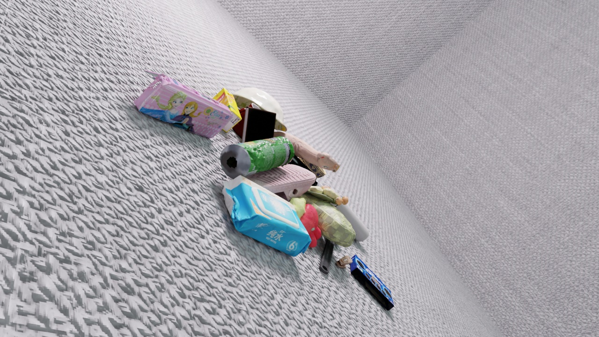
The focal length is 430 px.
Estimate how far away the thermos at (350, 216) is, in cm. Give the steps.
Edge pixels: (344, 196), (367, 237)
Actual size across the line of sight ≈ 14.6 cm
Size in pixels = √((367 − 344)² + (237 − 196)²) = 47 px
Depth = focal length × actual size / size in pixels = 430 × 14.6 / 47 = 133.6 cm
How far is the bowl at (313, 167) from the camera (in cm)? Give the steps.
Edge pixels: (298, 157), (319, 177)
Actual size across the line of sight ≈ 10.1 cm
Size in pixels = √((319 − 298)² + (177 − 157)²) = 29 px
Depth = focal length × actual size / size in pixels = 430 × 10.1 / 29 = 149.8 cm
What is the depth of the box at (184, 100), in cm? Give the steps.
Edge pixels: (143, 90), (224, 127)
Actual size across the line of sight ≈ 18.6 cm
Size in pixels = √((224 − 143)² + (127 − 90)²) = 89 px
Depth = focal length × actual size / size in pixels = 430 × 18.6 / 89 = 89.9 cm
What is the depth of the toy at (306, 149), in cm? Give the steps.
Edge pixels: (274, 134), (338, 169)
Actual size across the line of sight ≈ 22.6 cm
Size in pixels = √((338 − 274)² + (169 − 134)²) = 73 px
Depth = focal length × actual size / size in pixels = 430 × 22.6 / 73 = 133.1 cm
